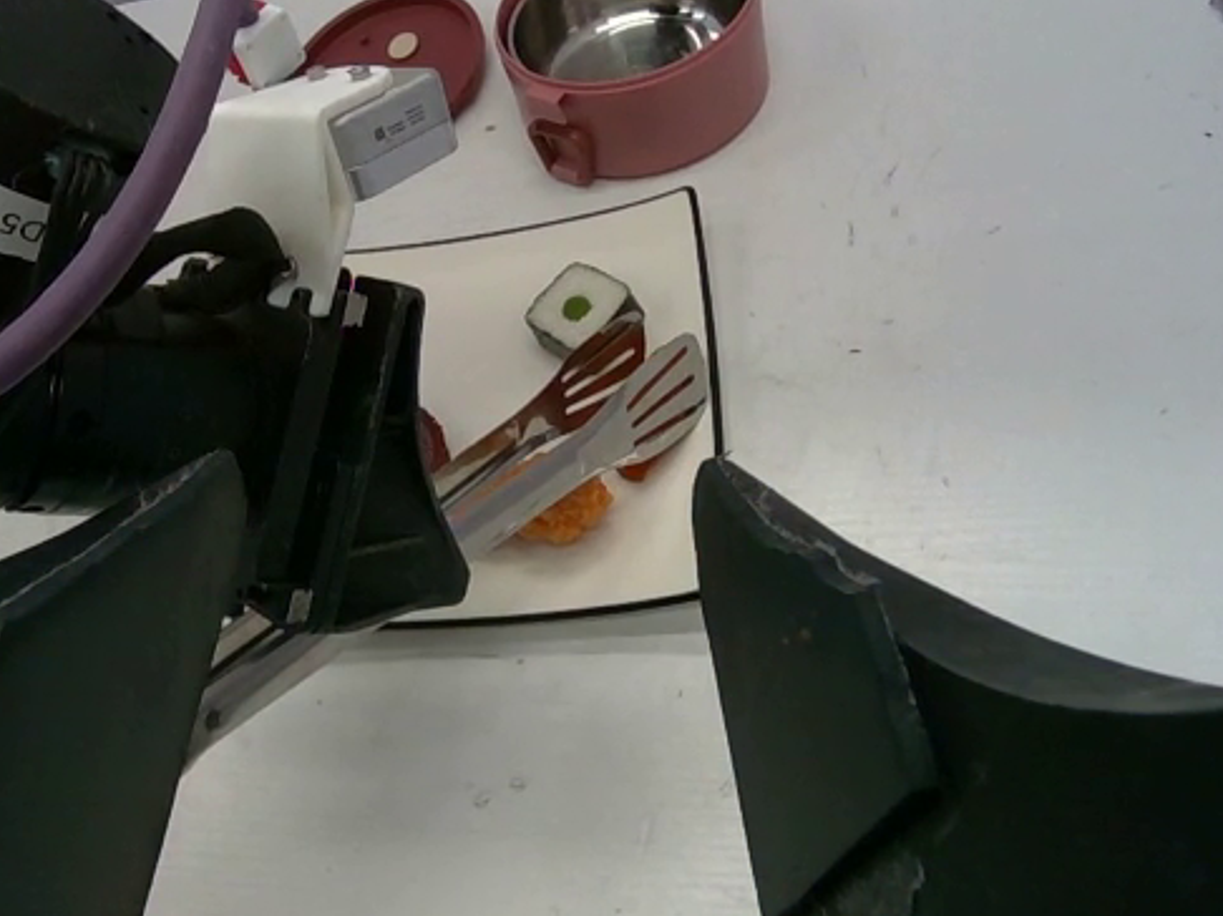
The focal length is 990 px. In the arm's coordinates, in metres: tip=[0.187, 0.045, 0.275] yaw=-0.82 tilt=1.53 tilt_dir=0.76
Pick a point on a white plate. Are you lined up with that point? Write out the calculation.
White plate: pixel (486, 366)
Where the gripper would land if lowered vertically: (703, 841)
Offset right in the image ≈ -0.080 m
Offset up in the image ≈ 0.219 m
Image right, in the arm's axes = (cos(yaw), sin(yaw)) = (cos(-0.82), sin(-0.82)) = (0.682, -0.731)
Image up, in the arm's axes = (-sin(yaw), cos(yaw)) = (0.731, 0.682)
Move = offset right × image right + offset up × image up = -0.080 × (0.682, -0.731) + 0.219 × (0.731, 0.682) = (0.106, 0.208) m
New position = tip + move = (0.187, 0.045) + (0.106, 0.208) = (0.293, 0.253) m
Distance to move = √(0.106² + 0.208²) = 0.233 m
Lined up (within 0.02 m)? 0.233 ≥ 0.02, so no
